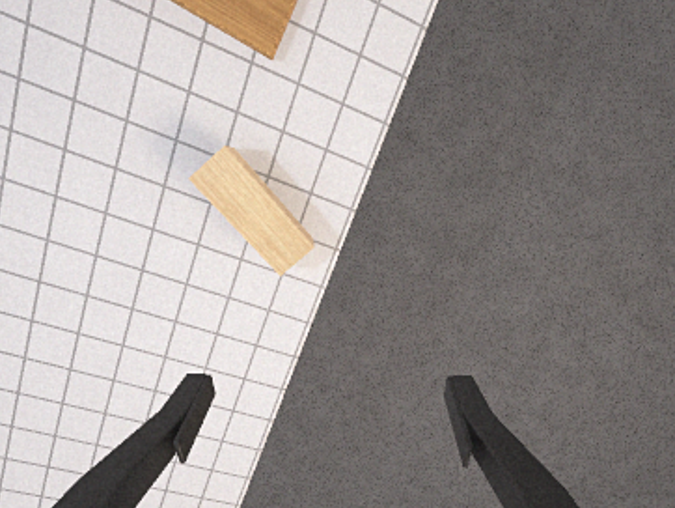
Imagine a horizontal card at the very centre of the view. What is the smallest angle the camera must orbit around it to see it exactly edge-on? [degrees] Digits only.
76
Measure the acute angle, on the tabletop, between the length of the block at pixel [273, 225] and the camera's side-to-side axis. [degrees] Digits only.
50
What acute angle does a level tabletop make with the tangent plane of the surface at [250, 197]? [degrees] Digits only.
1
